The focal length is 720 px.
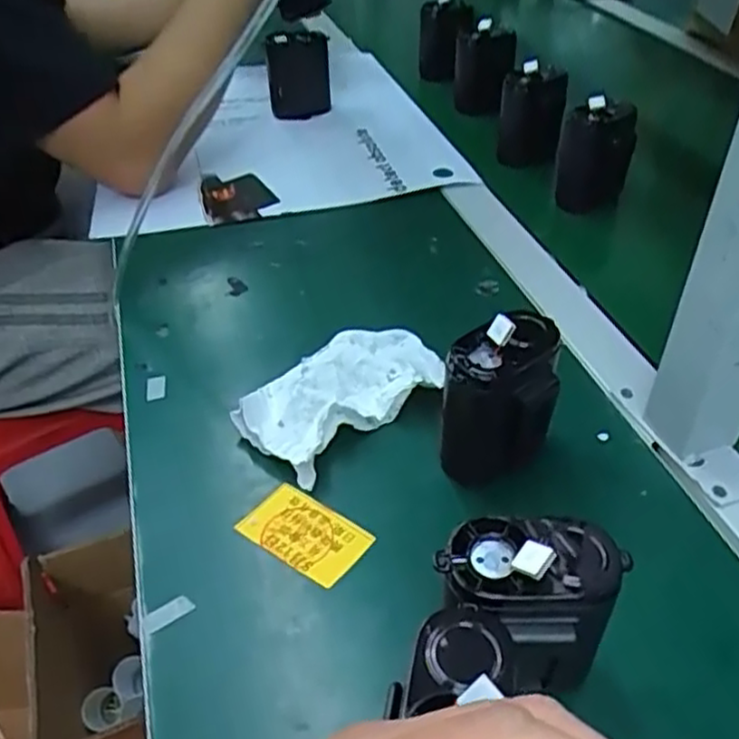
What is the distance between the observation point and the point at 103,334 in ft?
2.402

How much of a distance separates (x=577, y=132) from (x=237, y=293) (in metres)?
0.322

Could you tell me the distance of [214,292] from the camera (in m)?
0.551

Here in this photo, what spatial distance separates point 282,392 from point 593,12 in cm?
110.1

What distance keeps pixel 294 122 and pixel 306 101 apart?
0.029 metres

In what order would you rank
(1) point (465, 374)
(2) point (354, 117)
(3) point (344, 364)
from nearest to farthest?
(1) point (465, 374) → (3) point (344, 364) → (2) point (354, 117)

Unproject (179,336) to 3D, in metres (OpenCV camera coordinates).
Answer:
(-0.137, -0.024, 0.520)

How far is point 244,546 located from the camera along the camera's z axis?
38.2 centimetres

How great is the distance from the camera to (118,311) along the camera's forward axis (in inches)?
20.85

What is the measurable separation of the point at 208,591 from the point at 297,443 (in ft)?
0.321

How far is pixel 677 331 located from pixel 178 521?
29.1 centimetres

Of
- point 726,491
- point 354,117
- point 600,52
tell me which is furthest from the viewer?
point 600,52

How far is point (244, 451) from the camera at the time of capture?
44.1cm

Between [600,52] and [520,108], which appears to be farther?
[600,52]

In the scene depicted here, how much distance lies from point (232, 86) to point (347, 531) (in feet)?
1.527

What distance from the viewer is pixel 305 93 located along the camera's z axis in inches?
30.24

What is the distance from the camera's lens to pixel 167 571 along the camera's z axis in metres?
0.372

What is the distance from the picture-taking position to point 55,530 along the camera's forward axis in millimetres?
1318

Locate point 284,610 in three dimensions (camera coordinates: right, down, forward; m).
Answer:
(-0.041, 0.118, 0.352)

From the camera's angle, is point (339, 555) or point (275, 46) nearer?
point (339, 555)

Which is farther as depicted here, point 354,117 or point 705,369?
point 354,117

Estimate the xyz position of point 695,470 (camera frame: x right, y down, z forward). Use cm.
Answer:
(18.4, 5.7, 40.7)

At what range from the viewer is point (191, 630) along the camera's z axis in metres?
0.348
